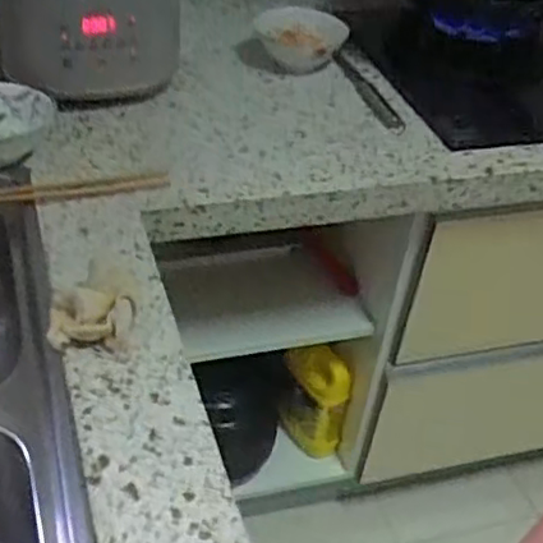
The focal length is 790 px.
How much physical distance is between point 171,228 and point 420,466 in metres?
0.791

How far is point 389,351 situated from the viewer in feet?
4.077

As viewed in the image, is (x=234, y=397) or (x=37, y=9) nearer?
(x=37, y=9)

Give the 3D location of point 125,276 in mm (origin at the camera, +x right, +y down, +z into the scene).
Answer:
(-134, 5, 719)

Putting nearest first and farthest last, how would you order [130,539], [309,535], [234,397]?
[130,539]
[234,397]
[309,535]

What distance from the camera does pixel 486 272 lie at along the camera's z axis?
3.871ft

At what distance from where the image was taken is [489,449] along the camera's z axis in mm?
1463

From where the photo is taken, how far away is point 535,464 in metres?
1.541

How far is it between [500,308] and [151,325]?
700mm

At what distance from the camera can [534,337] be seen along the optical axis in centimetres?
131.4

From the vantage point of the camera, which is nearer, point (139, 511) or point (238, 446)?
point (139, 511)

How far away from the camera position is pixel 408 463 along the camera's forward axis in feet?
4.694

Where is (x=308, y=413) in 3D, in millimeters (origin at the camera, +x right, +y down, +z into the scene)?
(64, 245, 1356)

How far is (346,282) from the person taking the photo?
1.285 meters

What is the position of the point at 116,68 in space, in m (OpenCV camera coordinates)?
(-0.194, -0.254, 0.984)

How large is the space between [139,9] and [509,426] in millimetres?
958

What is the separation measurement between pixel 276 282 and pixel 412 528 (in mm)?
593

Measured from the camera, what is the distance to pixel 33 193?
2.837ft

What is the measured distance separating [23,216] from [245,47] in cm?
45.6

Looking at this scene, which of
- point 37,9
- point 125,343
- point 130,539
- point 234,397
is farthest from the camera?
point 234,397

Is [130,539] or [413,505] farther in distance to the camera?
[413,505]

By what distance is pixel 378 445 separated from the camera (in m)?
1.388

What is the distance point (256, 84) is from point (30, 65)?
0.307 meters
